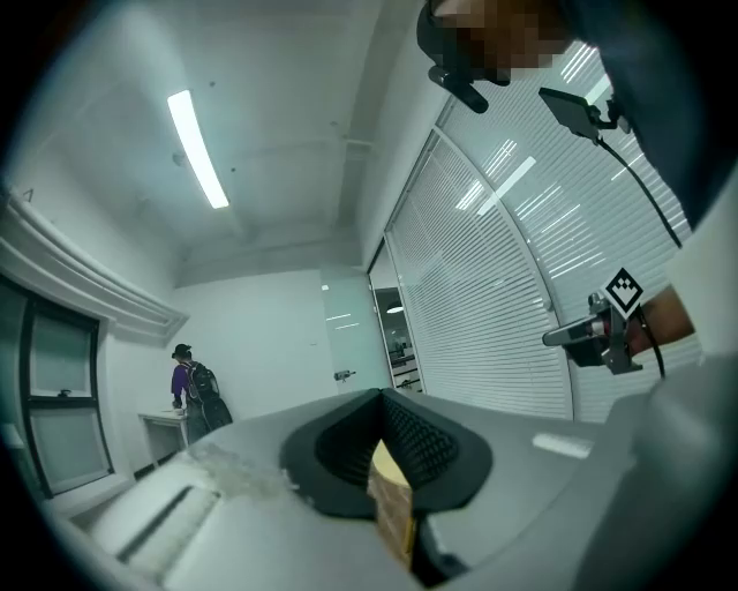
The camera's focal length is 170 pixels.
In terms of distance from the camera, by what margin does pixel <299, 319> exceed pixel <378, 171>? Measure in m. Depth difference is 0.65 m.
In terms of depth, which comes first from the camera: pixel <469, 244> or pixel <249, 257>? Closer: pixel <469, 244>
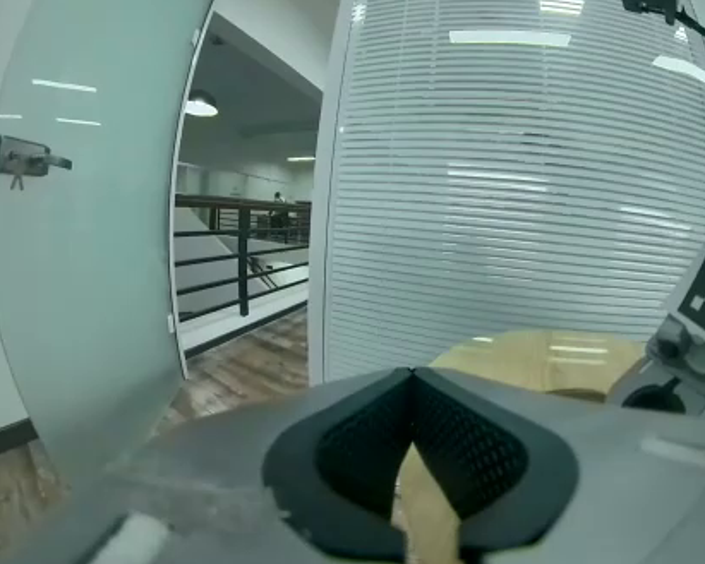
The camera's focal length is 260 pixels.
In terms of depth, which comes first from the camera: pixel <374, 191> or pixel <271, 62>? Closer: pixel <374, 191>
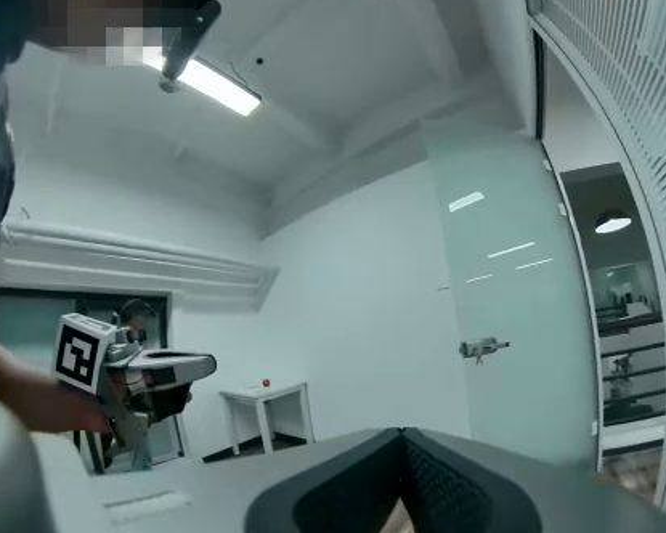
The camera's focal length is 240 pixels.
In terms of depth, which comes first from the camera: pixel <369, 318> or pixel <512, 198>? Closer: pixel <512, 198>
